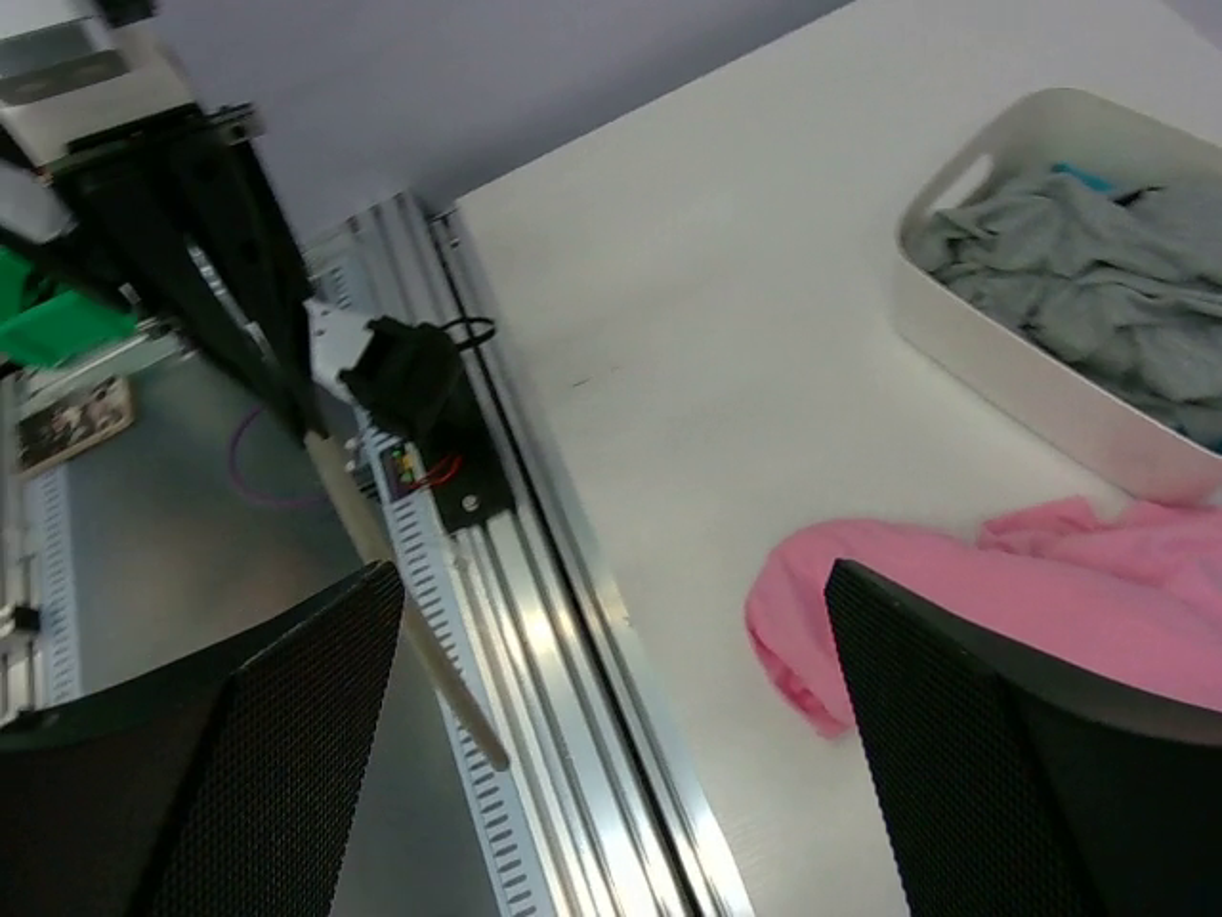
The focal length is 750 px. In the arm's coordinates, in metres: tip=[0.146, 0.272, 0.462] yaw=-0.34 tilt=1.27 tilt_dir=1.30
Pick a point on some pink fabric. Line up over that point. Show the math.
Pink fabric: pixel (1117, 597)
Going straight down, the gripper lands at: (755, 719)
Error right in the picture ≈ 0.229 m
Error up in the picture ≈ 0.058 m
Picture right, in the arm's axes = (cos(yaw), sin(yaw)) = (cos(-0.34), sin(-0.34)) = (0.943, -0.333)
Picture up, in the arm's axes = (-sin(yaw), cos(yaw)) = (0.333, 0.943)
Move = error right × picture right + error up × picture up = 0.229 × (0.943, -0.333) + 0.058 × (0.333, 0.943) = (0.235, -0.022) m
Target = tip + move = (0.146, 0.272) + (0.235, -0.022) = (0.381, 0.250) m
Distance to move = √(0.235² + (-0.022)²) = 0.236 m
Lined up to begin with (within 0.02 m)? 0.236 ≥ 0.02, so no
